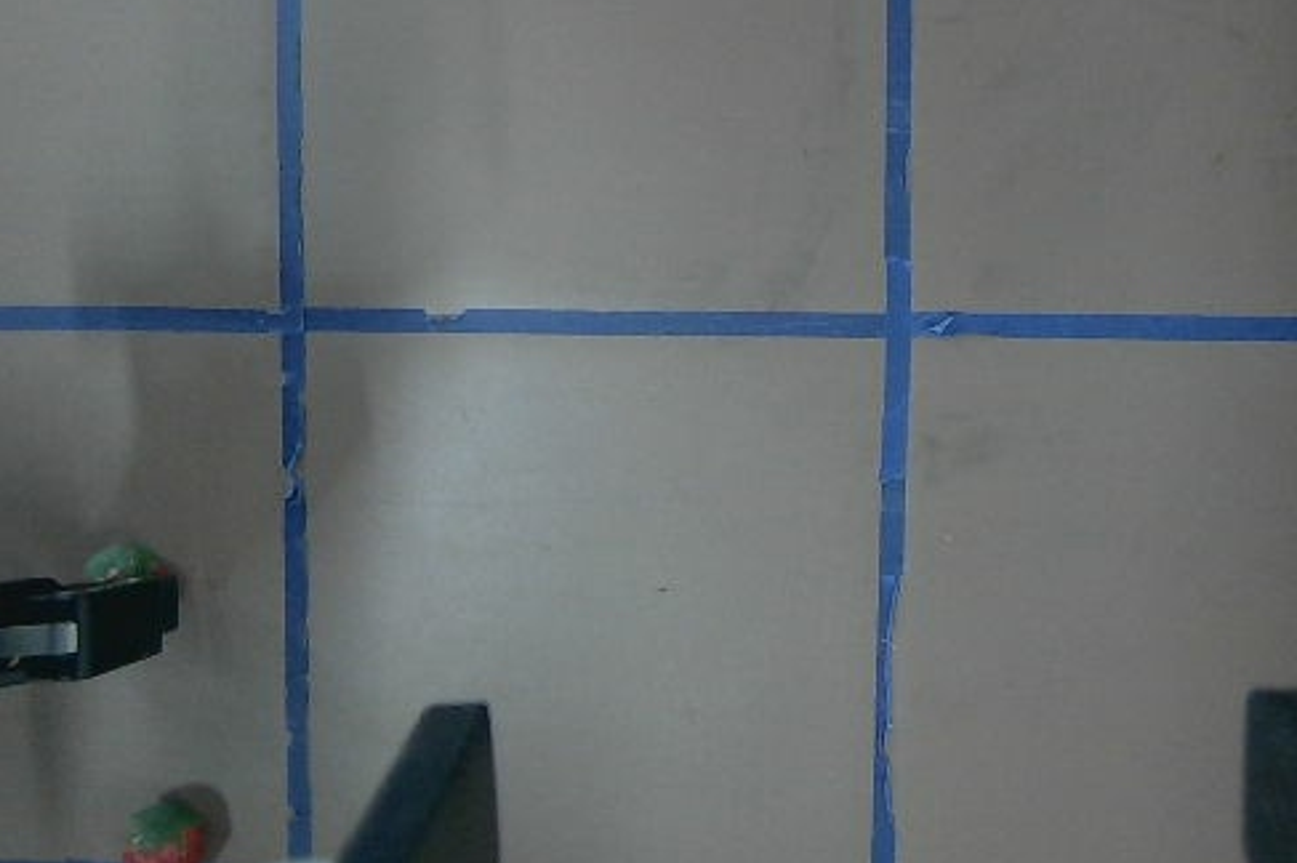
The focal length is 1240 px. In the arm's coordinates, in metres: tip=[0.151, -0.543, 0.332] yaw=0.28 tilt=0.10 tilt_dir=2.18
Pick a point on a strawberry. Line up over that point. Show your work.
Strawberry: pixel (169, 835)
Going straight down, the gripper lands at: (837, 418)
Gap right in the image ≈ -0.271 m
Gap up in the image ≈ -0.160 m
Image right, in the arm's axes = (cos(yaw), sin(yaw)) = (cos(0.28), sin(0.28)) = (0.961, 0.276)
Image up, in the arm's axes = (-sin(yaw), cos(yaw)) = (-0.276, 0.961)
Move = gap right · image right + gap up · image up = -0.271 · (0.961, 0.276) + (-0.160) · (-0.276, 0.961) = (-0.216, -0.229) m
Goal = tip + move = (0.151, -0.543) + (-0.216, -0.229) = (-0.065, -0.772) m
Length of the move = √((-0.216)² + (-0.229)²) = 0.315 m
Lined up already (within 0.02 m)? 0.315 ≥ 0.02, so no
